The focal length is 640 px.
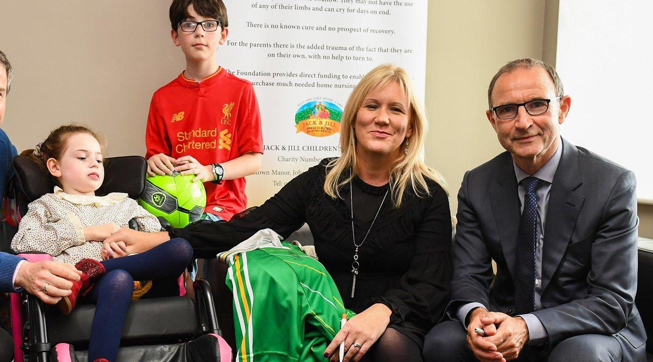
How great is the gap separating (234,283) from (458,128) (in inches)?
92.3

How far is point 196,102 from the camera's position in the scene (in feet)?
9.45

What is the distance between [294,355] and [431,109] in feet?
7.64

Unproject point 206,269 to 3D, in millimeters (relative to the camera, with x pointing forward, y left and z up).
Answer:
(2562, 485, -357)

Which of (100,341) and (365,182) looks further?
(365,182)

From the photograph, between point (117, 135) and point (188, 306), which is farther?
point (117, 135)

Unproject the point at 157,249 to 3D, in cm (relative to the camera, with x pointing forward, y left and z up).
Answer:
(208, 56, -22)

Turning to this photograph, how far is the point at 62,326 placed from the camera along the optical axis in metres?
1.84

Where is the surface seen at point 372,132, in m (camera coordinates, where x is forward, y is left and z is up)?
(2.24, -0.16, 0.17)

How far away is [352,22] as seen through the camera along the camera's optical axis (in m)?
3.42

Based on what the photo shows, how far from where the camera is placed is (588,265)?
2.05 meters

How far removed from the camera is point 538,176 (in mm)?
2150

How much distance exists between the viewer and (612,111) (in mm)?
3438

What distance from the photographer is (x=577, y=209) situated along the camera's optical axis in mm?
2049

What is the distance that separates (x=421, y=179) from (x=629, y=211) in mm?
643

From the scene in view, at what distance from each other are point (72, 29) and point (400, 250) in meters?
2.11

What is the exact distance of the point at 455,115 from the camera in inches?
154

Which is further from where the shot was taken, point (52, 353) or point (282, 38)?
point (282, 38)

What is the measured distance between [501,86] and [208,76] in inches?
53.9

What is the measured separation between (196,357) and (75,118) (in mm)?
1853

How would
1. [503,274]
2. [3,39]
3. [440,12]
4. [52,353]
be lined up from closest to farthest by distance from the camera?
[52,353]
[503,274]
[3,39]
[440,12]

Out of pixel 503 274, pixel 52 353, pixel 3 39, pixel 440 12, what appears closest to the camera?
pixel 52 353

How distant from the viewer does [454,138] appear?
3.93 metres
